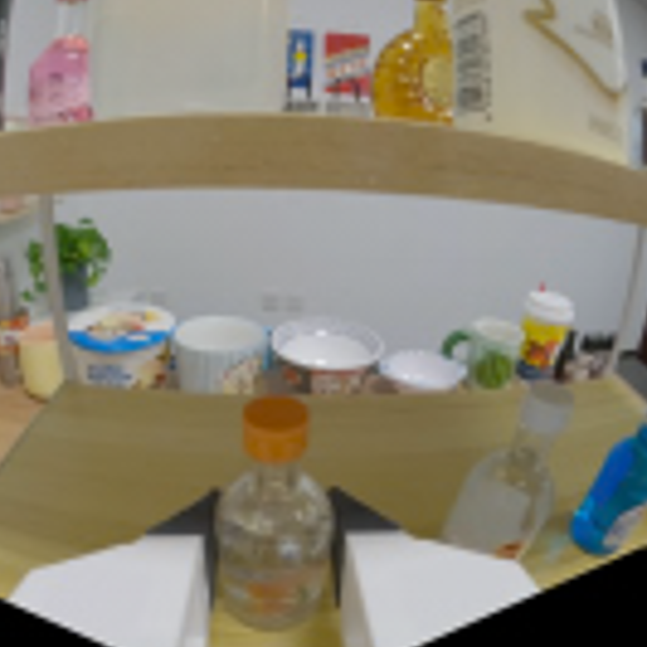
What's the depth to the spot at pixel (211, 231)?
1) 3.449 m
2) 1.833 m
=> 2
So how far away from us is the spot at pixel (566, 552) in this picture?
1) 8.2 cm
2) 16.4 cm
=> 2
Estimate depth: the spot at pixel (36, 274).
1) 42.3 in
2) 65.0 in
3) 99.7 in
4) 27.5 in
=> 1
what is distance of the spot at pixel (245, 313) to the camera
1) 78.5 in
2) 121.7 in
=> 1
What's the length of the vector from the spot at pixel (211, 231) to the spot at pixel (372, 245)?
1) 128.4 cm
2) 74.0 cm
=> 2
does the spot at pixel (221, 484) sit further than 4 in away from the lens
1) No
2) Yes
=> 2
